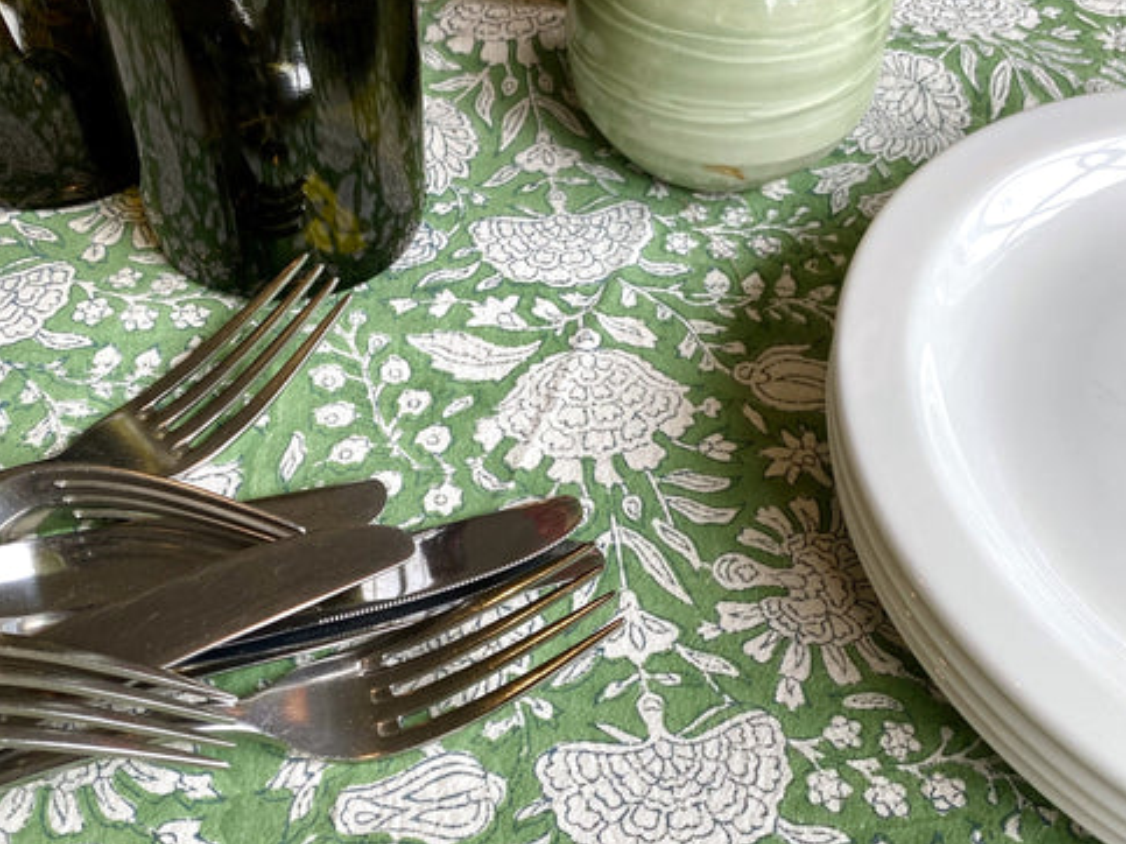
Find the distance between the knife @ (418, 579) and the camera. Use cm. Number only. 42.8
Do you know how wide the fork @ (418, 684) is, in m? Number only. 0.023
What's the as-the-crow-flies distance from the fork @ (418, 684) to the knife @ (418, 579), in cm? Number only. 2.3
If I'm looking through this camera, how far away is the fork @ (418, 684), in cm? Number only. 43.3
